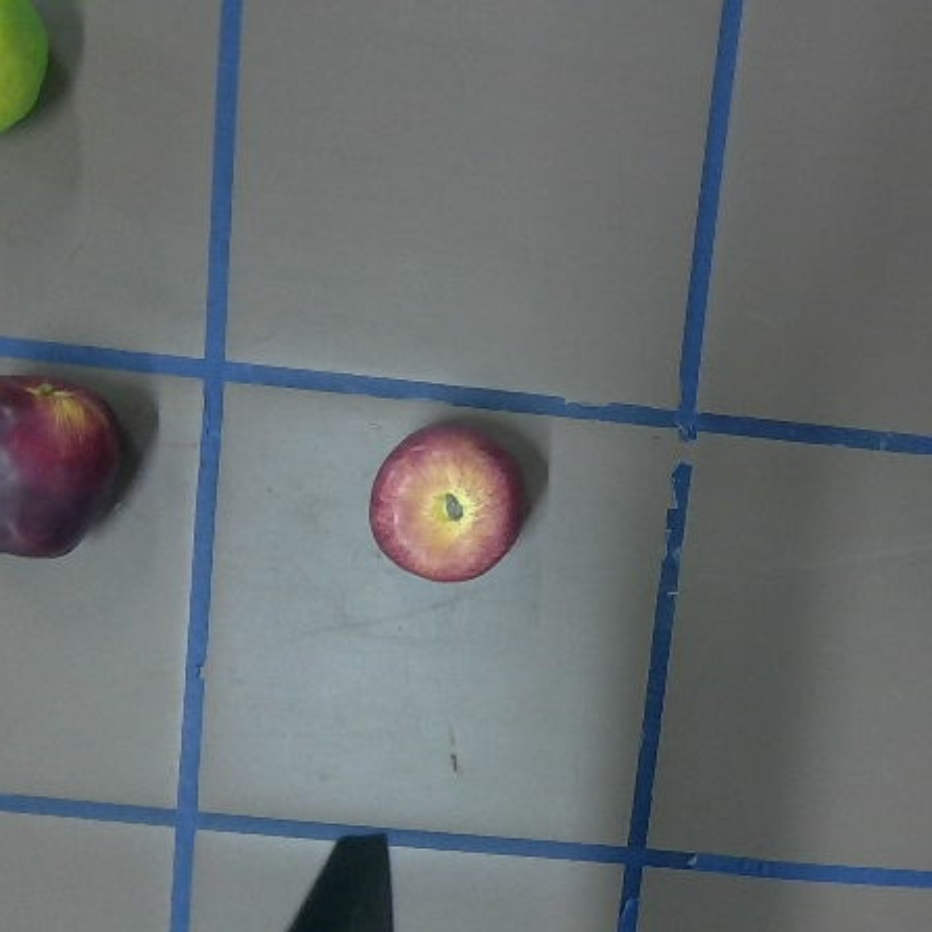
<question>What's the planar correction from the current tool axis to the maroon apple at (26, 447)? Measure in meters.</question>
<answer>left by 0.269 meters and up by 0.052 meters</answer>
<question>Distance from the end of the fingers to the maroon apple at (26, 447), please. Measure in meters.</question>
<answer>0.385 meters</answer>
